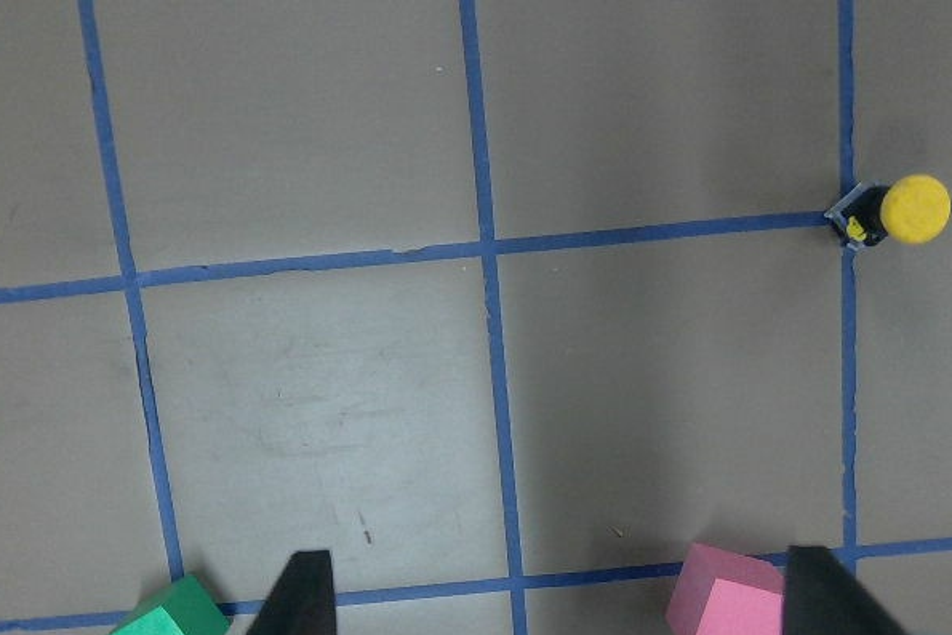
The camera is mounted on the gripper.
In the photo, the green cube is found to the left of the gripper.
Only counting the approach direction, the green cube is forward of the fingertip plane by 0.295 meters.
